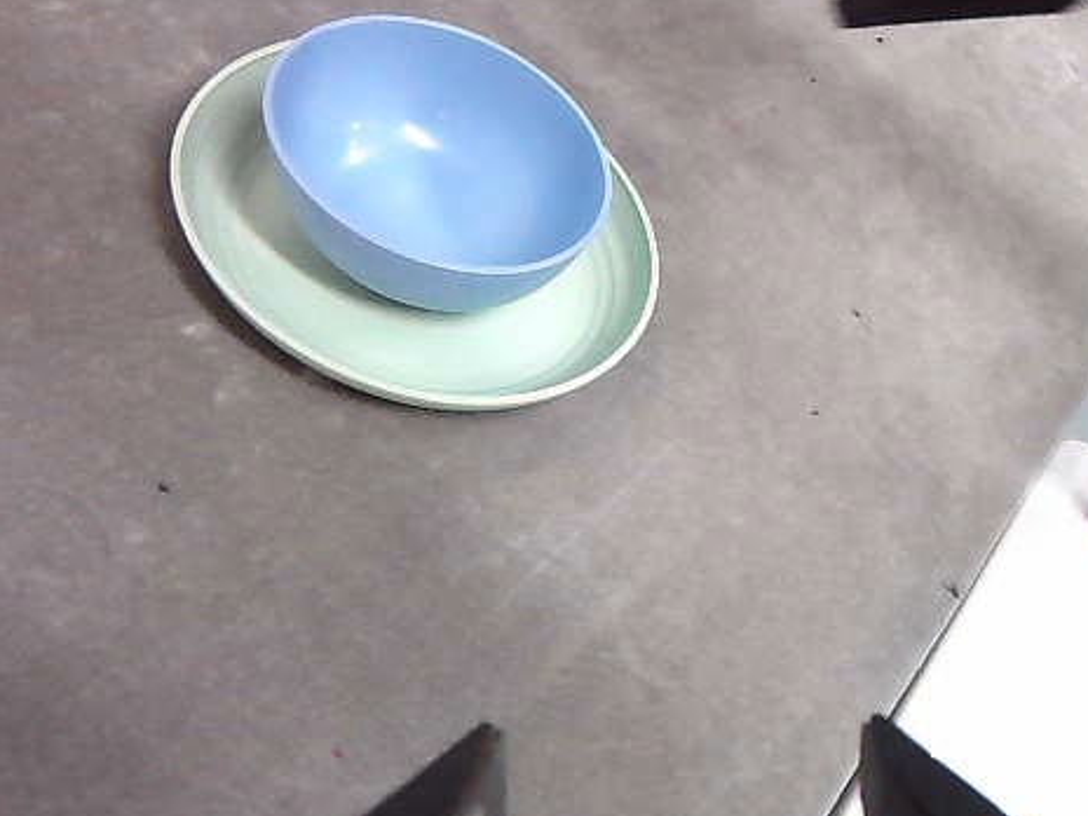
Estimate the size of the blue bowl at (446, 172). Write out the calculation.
Physical span: about 13.2 cm
Opposite edges: (307, 36), (549, 278)
Span in the image = sqrt((549 - 307)^2 + (278 - 36)^2) = 342 px
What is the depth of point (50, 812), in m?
0.304
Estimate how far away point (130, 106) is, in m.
0.442
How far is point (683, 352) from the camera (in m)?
0.499
